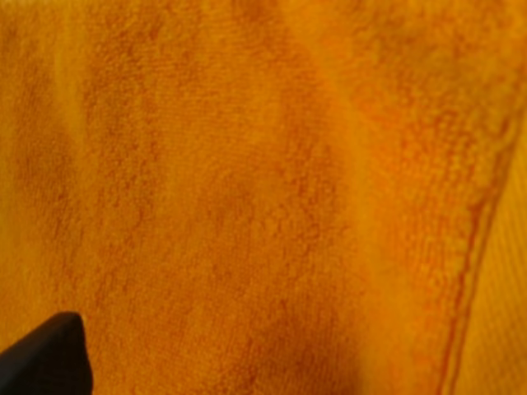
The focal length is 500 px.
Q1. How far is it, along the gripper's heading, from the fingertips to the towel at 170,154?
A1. 5.7 cm

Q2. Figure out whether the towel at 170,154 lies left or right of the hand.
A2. left

